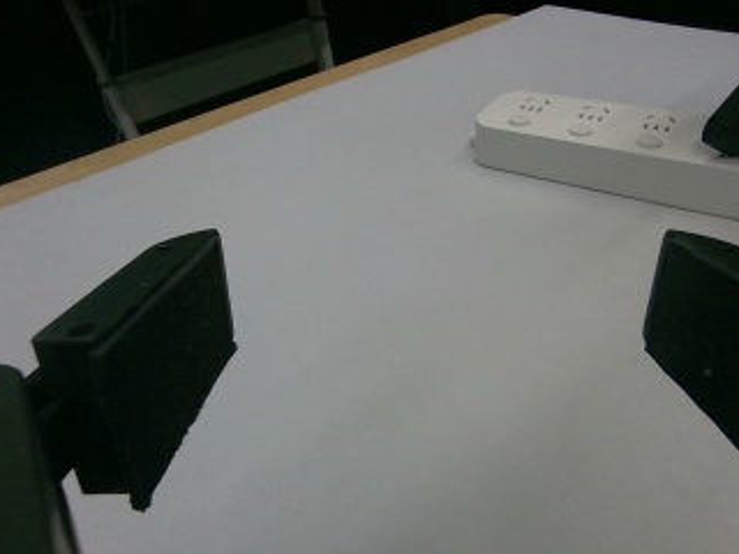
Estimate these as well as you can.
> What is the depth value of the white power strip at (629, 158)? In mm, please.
295 mm.
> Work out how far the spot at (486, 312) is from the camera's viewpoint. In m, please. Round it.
0.25 m.
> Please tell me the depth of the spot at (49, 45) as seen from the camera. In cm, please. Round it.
148 cm.
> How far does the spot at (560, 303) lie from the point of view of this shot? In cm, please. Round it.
25 cm.
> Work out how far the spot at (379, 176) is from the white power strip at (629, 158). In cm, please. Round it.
17 cm.
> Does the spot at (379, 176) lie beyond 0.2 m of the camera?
Yes.
